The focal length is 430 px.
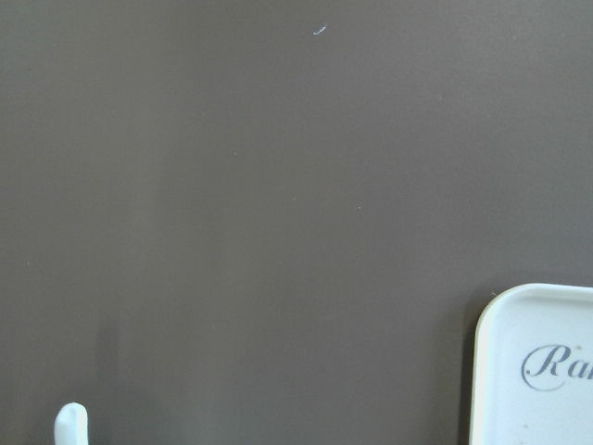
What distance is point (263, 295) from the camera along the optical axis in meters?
0.29

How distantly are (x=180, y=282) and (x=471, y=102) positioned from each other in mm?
228

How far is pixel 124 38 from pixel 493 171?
0.28m

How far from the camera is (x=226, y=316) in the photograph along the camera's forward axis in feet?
0.96

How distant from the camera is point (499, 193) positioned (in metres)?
0.27

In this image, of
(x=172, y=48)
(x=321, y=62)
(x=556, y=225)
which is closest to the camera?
(x=556, y=225)

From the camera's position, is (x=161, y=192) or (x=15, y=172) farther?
(x=15, y=172)

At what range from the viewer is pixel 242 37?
0.31m

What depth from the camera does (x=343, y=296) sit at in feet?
0.92

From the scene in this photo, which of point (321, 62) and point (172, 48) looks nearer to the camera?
point (321, 62)

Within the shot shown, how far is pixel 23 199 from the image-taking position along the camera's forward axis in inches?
12.90

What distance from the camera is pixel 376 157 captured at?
0.28 meters

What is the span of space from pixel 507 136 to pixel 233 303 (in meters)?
0.21

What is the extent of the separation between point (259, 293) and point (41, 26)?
27.4 cm

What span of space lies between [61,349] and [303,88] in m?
0.26

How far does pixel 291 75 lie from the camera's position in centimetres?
29.7

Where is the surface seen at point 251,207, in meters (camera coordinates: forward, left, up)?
(0.295, 0.032, 0.010)

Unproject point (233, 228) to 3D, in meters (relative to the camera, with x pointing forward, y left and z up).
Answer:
(0.296, 0.045, -0.005)

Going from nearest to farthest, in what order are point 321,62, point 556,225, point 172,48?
point 556,225
point 321,62
point 172,48

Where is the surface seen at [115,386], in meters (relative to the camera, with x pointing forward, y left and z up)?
(0.302, 0.129, -0.117)

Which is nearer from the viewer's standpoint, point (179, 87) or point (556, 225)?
point (556, 225)

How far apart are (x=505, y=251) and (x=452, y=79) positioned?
11.5 centimetres

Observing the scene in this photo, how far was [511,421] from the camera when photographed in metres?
0.25
